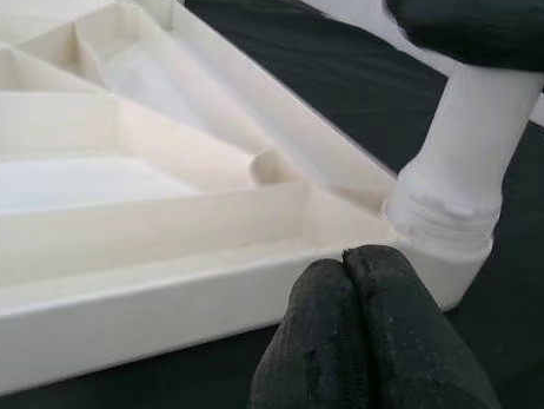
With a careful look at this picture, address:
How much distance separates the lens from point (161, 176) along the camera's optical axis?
28.0 centimetres

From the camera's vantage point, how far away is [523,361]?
20.9cm

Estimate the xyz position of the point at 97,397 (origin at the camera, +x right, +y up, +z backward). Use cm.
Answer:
(-5.8, -6.4, -15.9)

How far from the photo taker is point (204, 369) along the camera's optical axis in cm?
17.5

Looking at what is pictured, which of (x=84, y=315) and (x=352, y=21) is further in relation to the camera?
(x=352, y=21)

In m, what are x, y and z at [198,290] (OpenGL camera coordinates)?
(-0.027, -0.032, -0.177)

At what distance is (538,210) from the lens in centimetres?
35.0

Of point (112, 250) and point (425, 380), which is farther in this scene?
point (112, 250)

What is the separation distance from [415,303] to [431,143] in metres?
0.15

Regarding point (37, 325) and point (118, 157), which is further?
point (118, 157)

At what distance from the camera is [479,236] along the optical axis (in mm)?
219

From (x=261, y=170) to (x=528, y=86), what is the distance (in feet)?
0.45

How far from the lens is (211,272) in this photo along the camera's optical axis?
178mm

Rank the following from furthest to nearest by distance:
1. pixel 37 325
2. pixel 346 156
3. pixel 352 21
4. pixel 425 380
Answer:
pixel 352 21
pixel 346 156
pixel 37 325
pixel 425 380

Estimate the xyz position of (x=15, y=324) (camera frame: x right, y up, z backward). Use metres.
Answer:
(-0.079, -0.037, -0.152)

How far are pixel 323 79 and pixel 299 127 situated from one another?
0.718ft

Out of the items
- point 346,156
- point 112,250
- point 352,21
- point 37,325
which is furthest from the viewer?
point 352,21

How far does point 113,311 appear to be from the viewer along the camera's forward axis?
0.539 ft

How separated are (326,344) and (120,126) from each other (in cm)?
26.1

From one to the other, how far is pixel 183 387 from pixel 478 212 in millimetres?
147

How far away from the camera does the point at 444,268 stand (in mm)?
219

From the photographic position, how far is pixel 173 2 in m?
0.56

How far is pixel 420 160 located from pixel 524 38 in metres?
0.07
